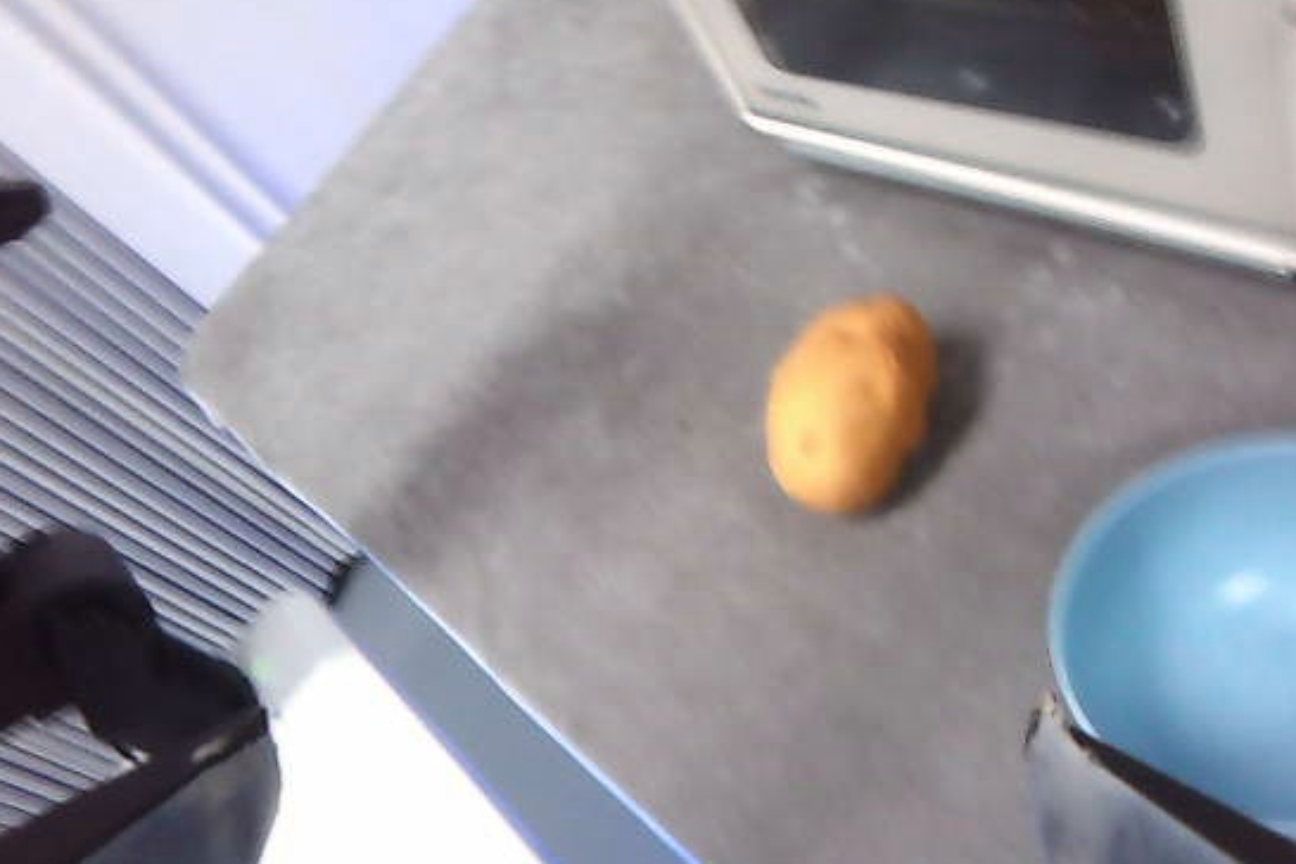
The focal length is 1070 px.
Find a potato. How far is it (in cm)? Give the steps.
Pixel: (848, 402)
Endpoints: (852, 300), (852, 513)
Span in the image = 513 - 300 = 213 px
Actual span ≈ 9.0 cm
Distance from the camera = focal length · actual span / span in the image = 1070 · 9.0 / 213 = 45.2 cm
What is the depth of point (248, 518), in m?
1.659
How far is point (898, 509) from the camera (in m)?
0.453
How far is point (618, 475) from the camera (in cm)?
54.4
